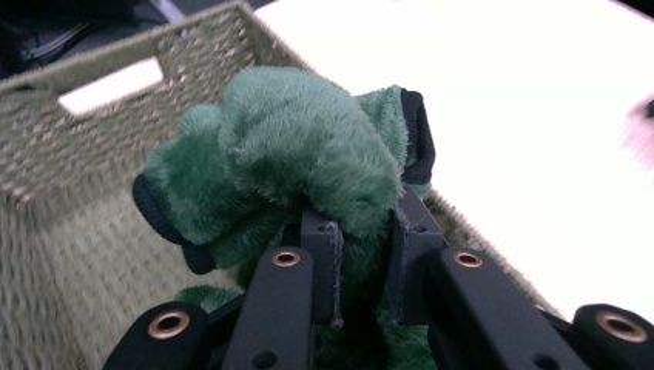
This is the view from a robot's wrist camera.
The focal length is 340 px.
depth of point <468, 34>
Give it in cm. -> It's roughly 46.2 centimetres from the lens.
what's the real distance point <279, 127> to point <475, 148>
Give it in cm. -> Best guess: 33.2 centimetres.
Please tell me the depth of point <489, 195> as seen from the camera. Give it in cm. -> Looks like 33.8 centimetres.
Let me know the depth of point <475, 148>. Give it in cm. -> I'd estimate 36.6 centimetres.
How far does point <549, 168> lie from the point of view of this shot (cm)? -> I'd say 35.7 centimetres.
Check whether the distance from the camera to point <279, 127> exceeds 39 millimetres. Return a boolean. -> true
